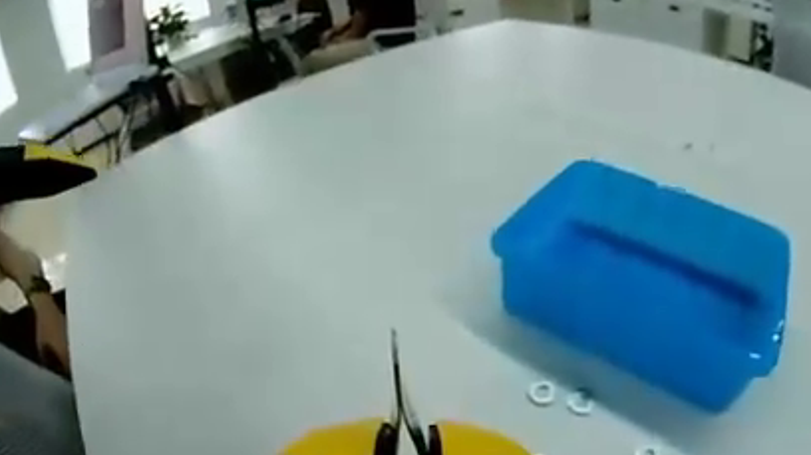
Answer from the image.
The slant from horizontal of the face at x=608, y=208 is 77°.
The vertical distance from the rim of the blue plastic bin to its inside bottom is 48 mm.
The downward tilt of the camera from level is 36°.
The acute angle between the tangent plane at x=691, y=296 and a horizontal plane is 3°.
